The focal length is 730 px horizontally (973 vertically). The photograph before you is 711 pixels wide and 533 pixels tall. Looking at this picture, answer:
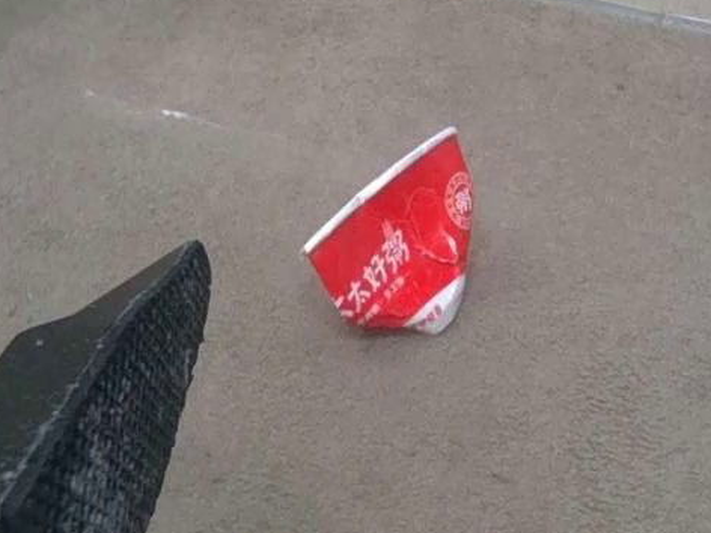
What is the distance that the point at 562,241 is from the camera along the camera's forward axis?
2.162 ft

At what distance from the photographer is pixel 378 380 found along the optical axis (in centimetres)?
55.8

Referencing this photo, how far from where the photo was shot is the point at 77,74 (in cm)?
86.4

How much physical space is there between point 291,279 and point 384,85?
283 millimetres

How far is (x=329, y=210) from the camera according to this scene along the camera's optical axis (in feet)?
2.283

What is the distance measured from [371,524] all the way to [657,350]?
0.259 meters

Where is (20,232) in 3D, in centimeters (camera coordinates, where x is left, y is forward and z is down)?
(28.5, 68.1, -2.3)

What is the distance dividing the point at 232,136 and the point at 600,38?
495 mm

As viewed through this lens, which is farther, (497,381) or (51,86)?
(51,86)

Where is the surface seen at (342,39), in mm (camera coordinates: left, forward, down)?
(13, 927, -212)

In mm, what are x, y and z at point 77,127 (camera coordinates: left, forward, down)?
(278, 793, -107)

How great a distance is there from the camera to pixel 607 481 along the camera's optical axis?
49.6 cm

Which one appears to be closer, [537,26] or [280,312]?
[280,312]

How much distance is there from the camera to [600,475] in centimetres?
49.8

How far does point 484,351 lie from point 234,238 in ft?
0.775

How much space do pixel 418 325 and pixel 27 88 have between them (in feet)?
1.667

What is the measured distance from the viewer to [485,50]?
914 millimetres

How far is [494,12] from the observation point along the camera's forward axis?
988mm

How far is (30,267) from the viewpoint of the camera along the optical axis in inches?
25.62

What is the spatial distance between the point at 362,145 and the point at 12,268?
322mm

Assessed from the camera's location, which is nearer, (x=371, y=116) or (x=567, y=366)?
(x=567, y=366)
